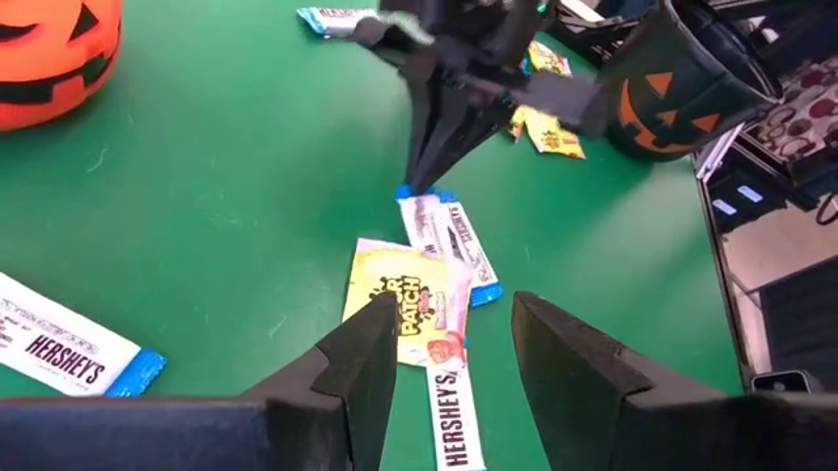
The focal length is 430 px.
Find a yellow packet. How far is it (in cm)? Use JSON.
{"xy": [428, 280], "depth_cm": 29.0}
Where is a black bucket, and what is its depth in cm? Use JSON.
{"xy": [688, 79], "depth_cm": 41.7}
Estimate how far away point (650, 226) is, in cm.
46.4
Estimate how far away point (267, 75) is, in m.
0.327
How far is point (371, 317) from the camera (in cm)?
8.8
